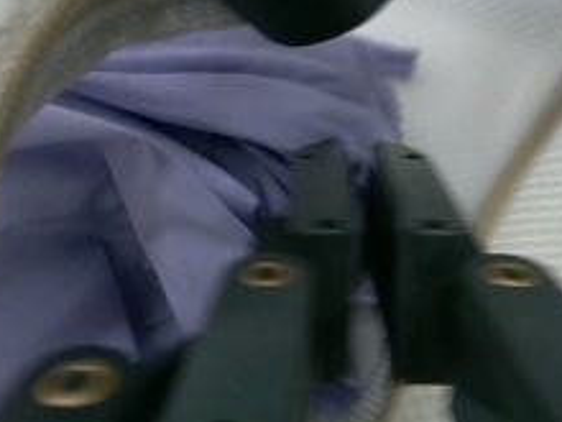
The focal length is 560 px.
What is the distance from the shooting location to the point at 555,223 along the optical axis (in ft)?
0.550

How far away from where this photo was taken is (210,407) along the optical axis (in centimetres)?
5.1

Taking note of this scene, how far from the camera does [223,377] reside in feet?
0.177

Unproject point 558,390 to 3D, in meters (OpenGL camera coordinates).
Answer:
(0.026, -0.017, -0.051)

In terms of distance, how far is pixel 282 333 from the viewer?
0.197ft

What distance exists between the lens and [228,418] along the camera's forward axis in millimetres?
49

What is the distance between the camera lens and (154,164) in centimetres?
13.5

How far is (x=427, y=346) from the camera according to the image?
0.079m

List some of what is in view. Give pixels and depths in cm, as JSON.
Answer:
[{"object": "lilac cloth", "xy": [162, 164], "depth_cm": 13.5}]

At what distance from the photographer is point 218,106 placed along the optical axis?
13.6cm
